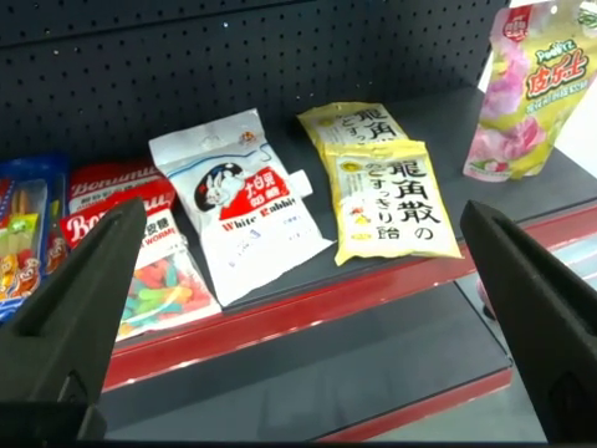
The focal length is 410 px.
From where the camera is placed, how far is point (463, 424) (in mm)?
816

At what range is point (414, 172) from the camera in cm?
50.1

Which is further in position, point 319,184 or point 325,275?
point 319,184

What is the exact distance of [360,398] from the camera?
0.709 meters

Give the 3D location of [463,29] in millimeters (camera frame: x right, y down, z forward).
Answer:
(238, -284, 612)

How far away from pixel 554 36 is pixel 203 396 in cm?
70.7

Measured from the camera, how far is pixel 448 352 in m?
0.773

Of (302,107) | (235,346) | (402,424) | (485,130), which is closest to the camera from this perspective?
(235,346)

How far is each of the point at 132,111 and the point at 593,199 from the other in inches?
23.02

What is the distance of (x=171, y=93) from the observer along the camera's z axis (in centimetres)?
51.7

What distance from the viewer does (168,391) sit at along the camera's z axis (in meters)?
0.697

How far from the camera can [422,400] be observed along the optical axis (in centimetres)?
72.0

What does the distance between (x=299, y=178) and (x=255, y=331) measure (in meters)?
0.182

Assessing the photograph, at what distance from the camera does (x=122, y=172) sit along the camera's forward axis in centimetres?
51.0

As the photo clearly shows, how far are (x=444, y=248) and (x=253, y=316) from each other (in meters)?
0.209

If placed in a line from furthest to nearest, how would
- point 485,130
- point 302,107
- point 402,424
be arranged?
1. point 402,424
2. point 302,107
3. point 485,130

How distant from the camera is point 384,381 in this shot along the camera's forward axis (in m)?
0.731

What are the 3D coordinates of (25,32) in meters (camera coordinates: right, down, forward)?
(-0.288, -0.202, 0.414)

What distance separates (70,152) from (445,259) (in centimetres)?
48.0

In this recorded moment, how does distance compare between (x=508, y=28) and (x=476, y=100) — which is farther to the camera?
(x=476, y=100)

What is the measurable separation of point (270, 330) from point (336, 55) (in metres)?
0.382

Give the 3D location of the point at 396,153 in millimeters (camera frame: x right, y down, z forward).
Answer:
(123, -90, 533)
